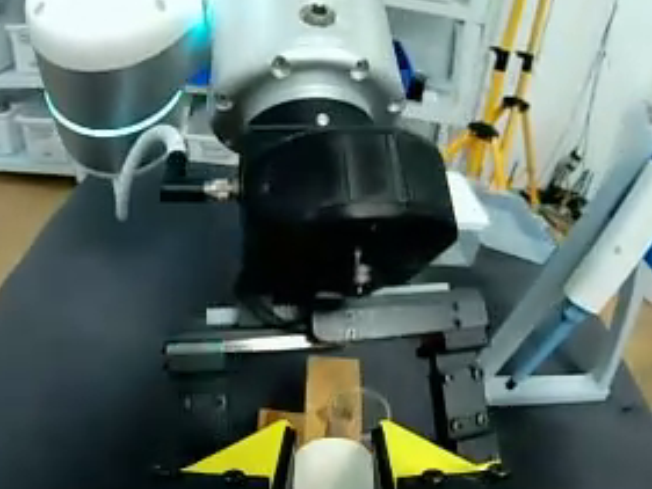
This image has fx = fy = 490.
camera depth of point <546, 348> (centimetres)	30.3
point <650, 320> range from camera (centimetres)	175.5
point <374, 288> camera depth (centimetres)	17.9
nearer to lens (point <98, 290> / point <240, 334>)	point <240, 334>
d(point <650, 320>, point <602, 293>) (centimetres)	195.1
